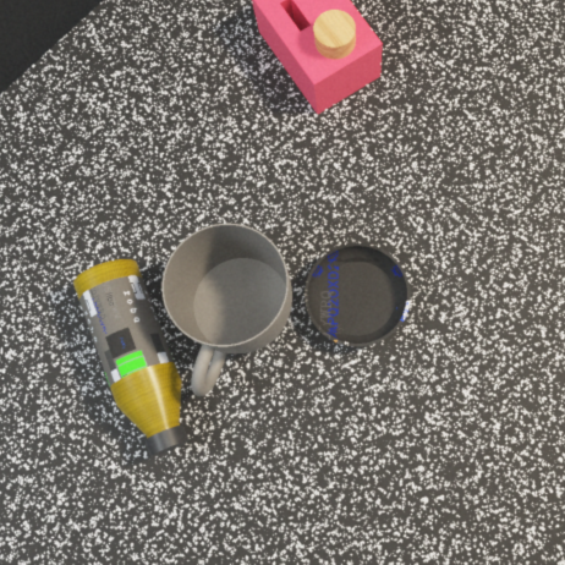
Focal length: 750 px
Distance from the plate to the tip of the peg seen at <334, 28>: 1.9 cm
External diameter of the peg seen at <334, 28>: 3.3 cm
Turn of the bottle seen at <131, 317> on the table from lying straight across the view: 68°
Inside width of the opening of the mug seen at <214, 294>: 8.9 cm
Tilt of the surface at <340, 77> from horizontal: 90°
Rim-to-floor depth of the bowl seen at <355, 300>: 1.6 cm
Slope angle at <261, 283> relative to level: 0°
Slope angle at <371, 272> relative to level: 1°
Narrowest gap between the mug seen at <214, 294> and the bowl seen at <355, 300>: 1.0 cm
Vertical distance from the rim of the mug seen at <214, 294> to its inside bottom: 7.8 cm
